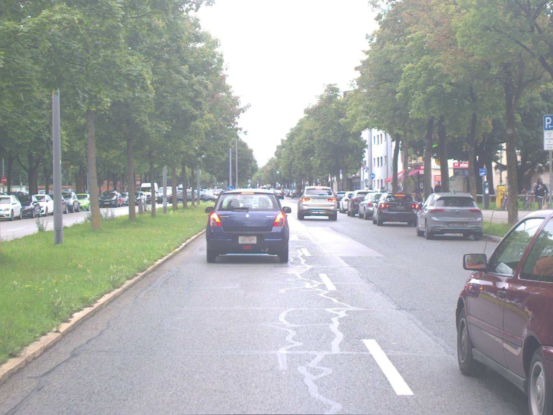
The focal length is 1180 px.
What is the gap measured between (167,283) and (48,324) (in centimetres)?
677

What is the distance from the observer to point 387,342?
38.2 ft

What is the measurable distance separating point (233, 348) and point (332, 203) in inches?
1795

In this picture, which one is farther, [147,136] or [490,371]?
[147,136]

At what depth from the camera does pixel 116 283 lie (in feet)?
53.3

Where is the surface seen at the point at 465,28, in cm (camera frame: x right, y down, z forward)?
(528, -497, 3307)

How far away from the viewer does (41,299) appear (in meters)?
13.4

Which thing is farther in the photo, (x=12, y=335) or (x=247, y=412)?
(x=12, y=335)

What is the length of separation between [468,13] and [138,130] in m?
11.5

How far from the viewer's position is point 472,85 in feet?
144

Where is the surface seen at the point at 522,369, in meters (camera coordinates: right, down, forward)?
(1.60, 1.04, 7.69)

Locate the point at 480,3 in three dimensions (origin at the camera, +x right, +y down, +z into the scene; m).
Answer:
(5.44, -5.39, 31.62)

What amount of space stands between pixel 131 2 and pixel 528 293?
15329mm

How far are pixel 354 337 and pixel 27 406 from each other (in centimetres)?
454

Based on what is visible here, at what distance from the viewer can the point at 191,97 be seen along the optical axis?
132 ft

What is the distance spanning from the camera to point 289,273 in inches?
812

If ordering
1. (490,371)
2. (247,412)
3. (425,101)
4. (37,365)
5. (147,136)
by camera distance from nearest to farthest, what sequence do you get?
(247,412), (490,371), (37,365), (147,136), (425,101)

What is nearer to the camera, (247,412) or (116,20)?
(247,412)

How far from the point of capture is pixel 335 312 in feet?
47.6

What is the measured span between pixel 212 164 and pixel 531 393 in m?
62.1

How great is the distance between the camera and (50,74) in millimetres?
18721

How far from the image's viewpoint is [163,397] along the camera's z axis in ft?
28.0

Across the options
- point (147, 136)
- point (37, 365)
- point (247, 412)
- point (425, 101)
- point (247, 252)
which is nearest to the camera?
point (247, 412)
